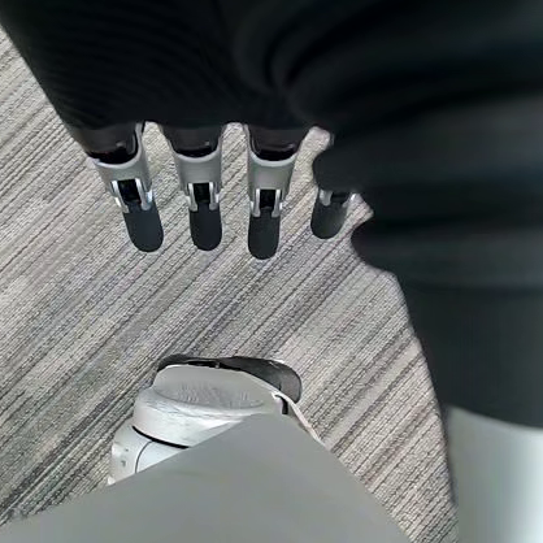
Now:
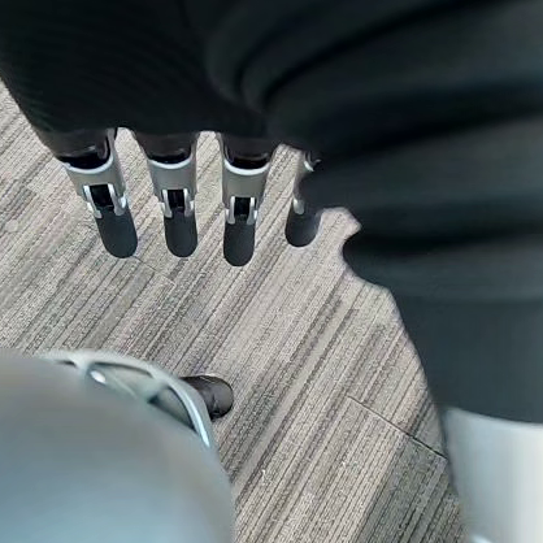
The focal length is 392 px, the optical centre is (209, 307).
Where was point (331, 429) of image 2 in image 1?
[407, 445]
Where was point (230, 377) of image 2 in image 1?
[301, 367]
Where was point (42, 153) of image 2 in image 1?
hidden
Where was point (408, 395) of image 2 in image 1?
hidden
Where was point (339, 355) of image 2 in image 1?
hidden
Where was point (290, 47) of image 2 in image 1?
on the gripper
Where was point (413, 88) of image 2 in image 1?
on the gripper
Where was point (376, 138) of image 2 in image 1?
on the gripper
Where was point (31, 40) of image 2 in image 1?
on the gripper
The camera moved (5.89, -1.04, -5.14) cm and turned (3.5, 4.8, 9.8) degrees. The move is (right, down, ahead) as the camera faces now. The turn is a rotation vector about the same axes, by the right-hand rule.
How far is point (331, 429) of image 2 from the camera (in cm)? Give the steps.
Match in image 1: (407, 445)
Lens distortion: small
Corrected for the turn = (407, 445) rotated by (-3.5, -4.8, -9.8) degrees = (393, 434)
Shift in x = 393 − 331 = 62 px
Pixels from centre = 393 − 209 = 184 px
Depth = (focal length × move right − pixels from centre × move ahead) / shift = (392 × 5.89 − 184 × (-5.14)) / 62 = (2308.88 − (-945.76)) / 62 = 3254.64 / 62 = 52.5 cm
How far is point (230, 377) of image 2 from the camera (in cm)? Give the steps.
Match in image 1: (301, 367)
Lens distortion: small
Corrected for the turn = (301, 367) rotated by (-3.5, -4.8, -9.8) degrees = (279, 377)
Shift in x = 279 − 230 = 49 px
Pixels from centre = 279 − 209 = 70 px
Depth = (focal length × move right − pixels from centre × move ahead) / shift = (392 × 5.89 − 70 × (-5.14)) / 49 = (2308.88 − (-359.8)) / 49 = 2668.68 / 49 = 54.5 cm
